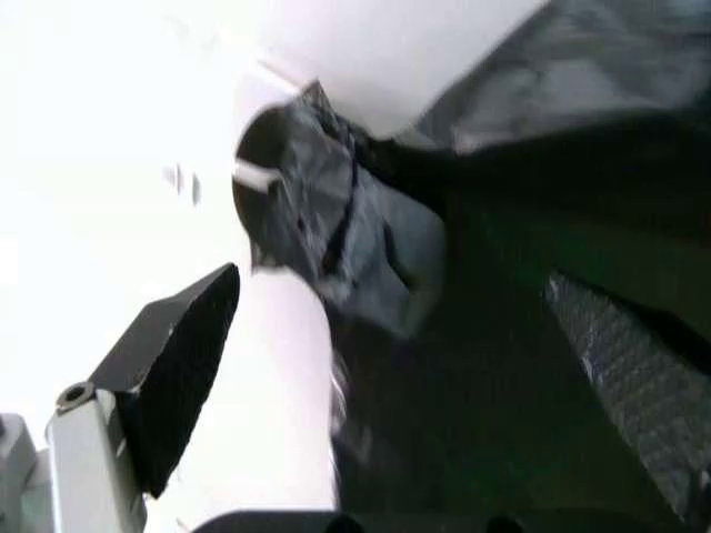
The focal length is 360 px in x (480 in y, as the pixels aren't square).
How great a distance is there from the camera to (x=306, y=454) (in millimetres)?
284

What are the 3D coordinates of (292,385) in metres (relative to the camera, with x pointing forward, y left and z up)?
(0.256, 0.042, -0.063)

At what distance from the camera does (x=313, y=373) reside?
24.4cm

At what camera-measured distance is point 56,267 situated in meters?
0.286

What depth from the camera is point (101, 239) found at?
10.29 inches

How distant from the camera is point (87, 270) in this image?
0.273 meters

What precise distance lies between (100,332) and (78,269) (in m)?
0.043

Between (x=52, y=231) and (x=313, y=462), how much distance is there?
0.244 m

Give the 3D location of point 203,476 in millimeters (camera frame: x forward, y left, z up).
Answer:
(351, 145, -153)

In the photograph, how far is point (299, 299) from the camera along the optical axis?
0.231 m

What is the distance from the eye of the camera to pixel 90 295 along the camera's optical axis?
28.1cm

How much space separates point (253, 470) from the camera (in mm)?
318

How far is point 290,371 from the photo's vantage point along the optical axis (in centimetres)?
25.1

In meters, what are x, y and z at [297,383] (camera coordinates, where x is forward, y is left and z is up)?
(0.253, 0.038, -0.061)
